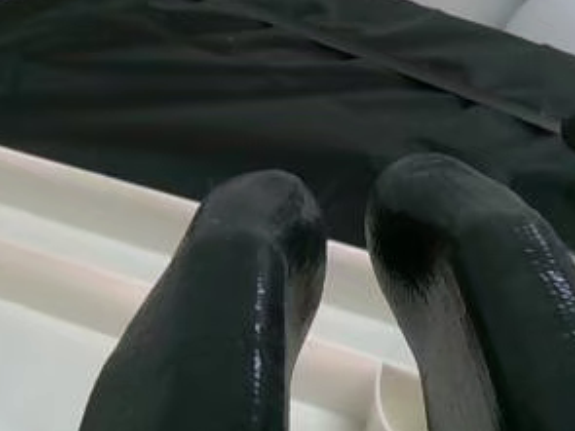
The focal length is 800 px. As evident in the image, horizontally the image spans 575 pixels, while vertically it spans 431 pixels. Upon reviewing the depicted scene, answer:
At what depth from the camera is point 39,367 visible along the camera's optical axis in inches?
11.87

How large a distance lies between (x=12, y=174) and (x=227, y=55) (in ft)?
0.72

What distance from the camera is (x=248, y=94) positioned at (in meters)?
0.50

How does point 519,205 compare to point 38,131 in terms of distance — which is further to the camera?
point 38,131

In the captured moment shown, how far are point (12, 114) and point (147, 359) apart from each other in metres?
0.41

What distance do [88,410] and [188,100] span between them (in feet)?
1.41

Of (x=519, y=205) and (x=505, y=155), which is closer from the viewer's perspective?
(x=519, y=205)

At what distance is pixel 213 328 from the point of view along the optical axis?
65 mm

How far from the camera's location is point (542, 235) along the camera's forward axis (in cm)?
7.4

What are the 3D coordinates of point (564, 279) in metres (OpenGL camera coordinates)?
(0.024, -0.006, -0.069)

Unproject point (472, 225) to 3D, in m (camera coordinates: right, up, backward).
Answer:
(0.018, -0.001, -0.076)

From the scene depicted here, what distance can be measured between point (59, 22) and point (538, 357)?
536 millimetres

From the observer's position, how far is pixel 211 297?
68 millimetres

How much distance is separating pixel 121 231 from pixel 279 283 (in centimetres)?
28.7

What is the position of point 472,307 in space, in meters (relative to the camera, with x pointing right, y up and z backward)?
(0.016, -0.008, -0.069)

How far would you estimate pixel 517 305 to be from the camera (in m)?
0.07

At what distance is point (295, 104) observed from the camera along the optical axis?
49.5 centimetres

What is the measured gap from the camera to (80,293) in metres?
0.32

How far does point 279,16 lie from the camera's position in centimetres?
58.9

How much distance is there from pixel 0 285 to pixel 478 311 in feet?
0.96
